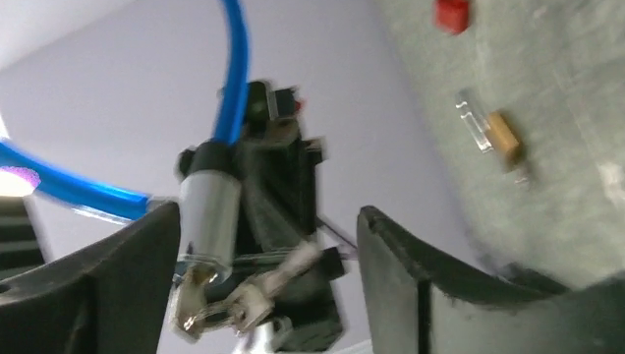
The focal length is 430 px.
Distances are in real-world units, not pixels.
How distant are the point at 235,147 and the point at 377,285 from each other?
10.5cm

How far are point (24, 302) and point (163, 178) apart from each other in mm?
866

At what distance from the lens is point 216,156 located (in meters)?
0.187

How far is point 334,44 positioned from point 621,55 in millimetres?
654

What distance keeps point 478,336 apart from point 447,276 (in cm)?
1.9

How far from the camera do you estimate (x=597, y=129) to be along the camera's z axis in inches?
11.91

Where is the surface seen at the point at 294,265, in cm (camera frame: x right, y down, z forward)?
(-1.1, 5.1, 25.3)

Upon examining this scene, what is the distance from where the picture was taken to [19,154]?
17.8 centimetres

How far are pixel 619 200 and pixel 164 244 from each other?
321 mm

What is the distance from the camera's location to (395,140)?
0.851 meters

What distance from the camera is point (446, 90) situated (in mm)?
601

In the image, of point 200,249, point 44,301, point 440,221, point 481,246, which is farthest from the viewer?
point 440,221

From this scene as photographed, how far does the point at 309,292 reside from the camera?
346 mm

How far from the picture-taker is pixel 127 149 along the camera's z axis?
35.02 inches

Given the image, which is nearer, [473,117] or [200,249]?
[200,249]

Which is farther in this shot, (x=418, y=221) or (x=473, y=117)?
(x=418, y=221)

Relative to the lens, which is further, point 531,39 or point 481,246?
point 481,246

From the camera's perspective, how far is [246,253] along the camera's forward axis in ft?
0.809

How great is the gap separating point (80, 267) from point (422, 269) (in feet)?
0.229

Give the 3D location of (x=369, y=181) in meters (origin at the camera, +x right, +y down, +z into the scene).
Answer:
(0.110, 0.008, 0.856)

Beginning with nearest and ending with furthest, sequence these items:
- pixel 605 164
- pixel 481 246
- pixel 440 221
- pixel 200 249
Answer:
pixel 200 249
pixel 605 164
pixel 481 246
pixel 440 221

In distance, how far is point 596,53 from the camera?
271 millimetres

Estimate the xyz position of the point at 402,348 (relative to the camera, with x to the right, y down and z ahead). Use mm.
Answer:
(21, 40, 103)
